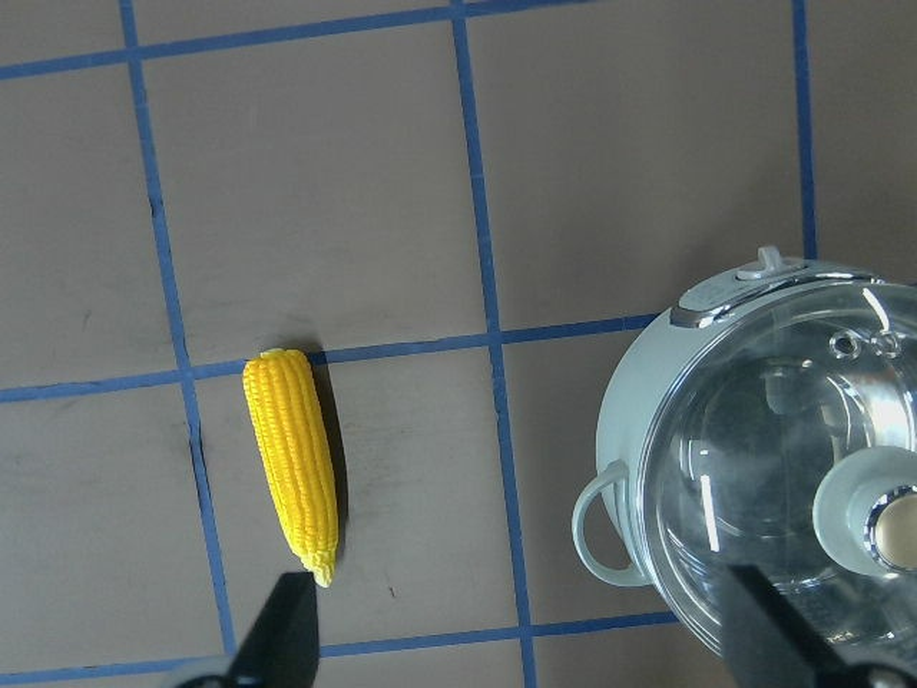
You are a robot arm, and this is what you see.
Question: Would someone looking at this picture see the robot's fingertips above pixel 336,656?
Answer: yes

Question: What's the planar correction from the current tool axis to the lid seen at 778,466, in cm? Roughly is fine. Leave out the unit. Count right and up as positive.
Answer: [+20, -5]

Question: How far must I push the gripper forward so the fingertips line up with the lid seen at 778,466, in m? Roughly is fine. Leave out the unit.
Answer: 0.28

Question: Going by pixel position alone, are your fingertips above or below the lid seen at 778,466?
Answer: below

